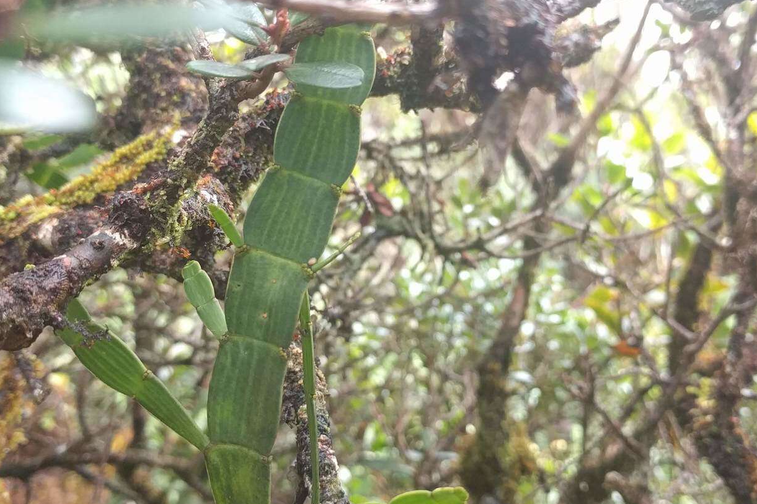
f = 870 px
gripper opening for the flattened green segment at pixel (128,375): 1.3 cm.
the jointed green stem segment at pixel (274,322) distance from viewpoint: 28.5 cm.
distance camera to the green leaf at pixel (125,21): 17.7 cm.
the flattened green segment at pixel (128,375) camera depth: 29.0 cm.
